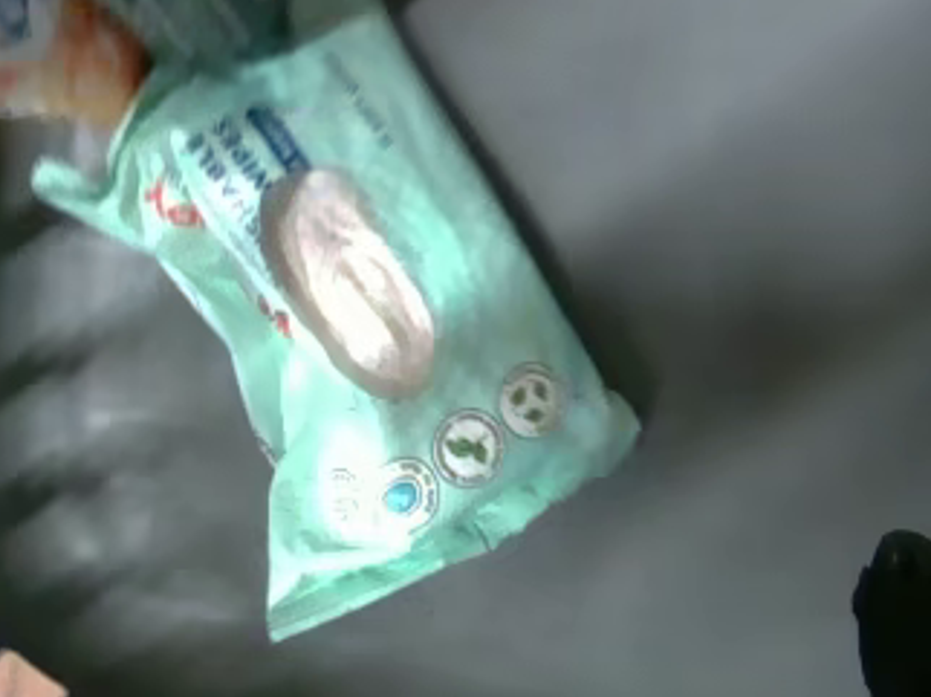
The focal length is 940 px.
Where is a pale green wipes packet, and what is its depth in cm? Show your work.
Position in the image: (293, 186)
Opposite edges: (175, 73), (471, 553)
Apparent size = √((471 − 175)² + (553 − 73)²) = 564 px
Actual size ≈ 10.7 cm
Depth = focal length × actual size / apparent size = 940 × 10.7 / 564 = 17.8 cm
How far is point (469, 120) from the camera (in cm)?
19.8
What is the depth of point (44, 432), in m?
0.218
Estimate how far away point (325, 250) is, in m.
0.176
